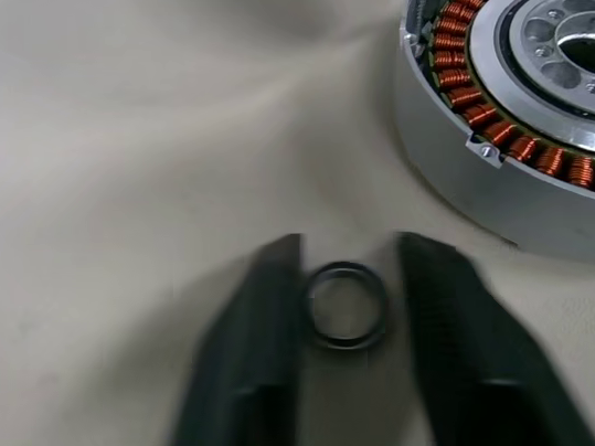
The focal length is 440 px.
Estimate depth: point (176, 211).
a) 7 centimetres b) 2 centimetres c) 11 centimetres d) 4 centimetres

c) 11 centimetres

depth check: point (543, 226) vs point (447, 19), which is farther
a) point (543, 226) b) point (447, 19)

b) point (447, 19)

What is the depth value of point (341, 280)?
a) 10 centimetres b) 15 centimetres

a) 10 centimetres

